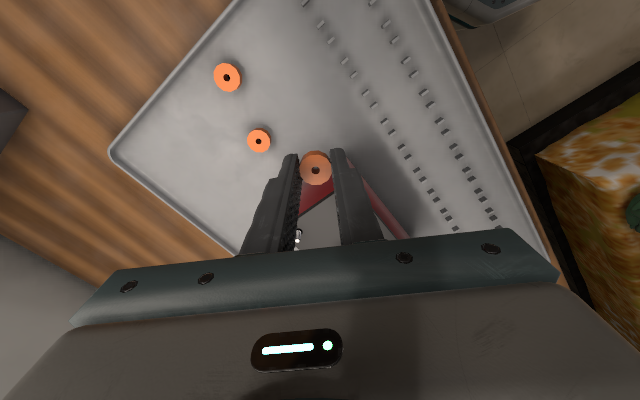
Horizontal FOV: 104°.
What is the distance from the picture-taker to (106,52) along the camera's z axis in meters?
0.253

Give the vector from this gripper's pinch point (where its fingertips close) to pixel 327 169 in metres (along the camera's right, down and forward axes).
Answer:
(0.009, 0.005, -0.010)

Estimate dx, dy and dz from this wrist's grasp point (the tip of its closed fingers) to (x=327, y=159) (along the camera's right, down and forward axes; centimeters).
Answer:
(0.9, -0.2, -1.4)

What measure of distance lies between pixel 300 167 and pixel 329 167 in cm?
2.2

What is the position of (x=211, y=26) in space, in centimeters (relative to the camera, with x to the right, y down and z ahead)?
(-9.9, -15.9, 23.0)

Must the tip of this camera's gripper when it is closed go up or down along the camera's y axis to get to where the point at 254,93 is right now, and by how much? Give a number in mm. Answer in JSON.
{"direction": "up", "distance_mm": 85}

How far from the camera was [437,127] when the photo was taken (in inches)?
11.36

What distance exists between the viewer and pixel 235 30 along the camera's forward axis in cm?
24.2

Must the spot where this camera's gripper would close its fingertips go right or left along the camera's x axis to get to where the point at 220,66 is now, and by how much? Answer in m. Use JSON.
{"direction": "left", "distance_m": 0.093}

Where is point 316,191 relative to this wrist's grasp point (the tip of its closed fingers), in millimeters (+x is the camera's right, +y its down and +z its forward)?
(0, 20, 49)

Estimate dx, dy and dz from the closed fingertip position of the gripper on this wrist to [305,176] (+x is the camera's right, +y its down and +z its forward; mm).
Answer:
(-8, 10, -8)

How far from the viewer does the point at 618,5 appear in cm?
84.8

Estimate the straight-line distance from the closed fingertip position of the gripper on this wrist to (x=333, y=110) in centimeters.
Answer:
10.2

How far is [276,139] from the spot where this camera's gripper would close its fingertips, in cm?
10.8

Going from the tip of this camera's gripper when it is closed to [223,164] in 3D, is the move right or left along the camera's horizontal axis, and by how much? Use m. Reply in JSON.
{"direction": "left", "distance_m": 0.115}

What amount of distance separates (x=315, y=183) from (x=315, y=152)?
0.025 m

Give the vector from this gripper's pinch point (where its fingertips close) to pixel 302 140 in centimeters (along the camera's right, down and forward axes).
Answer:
(-1.7, -4.1, 8.9)

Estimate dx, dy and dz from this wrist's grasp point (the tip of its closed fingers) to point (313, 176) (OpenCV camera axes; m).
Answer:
(-0.002, 0.010, -0.008)

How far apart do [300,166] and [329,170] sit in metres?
0.023

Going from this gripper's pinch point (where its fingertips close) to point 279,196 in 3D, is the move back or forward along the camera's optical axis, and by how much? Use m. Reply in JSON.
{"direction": "back", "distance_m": 0.068}
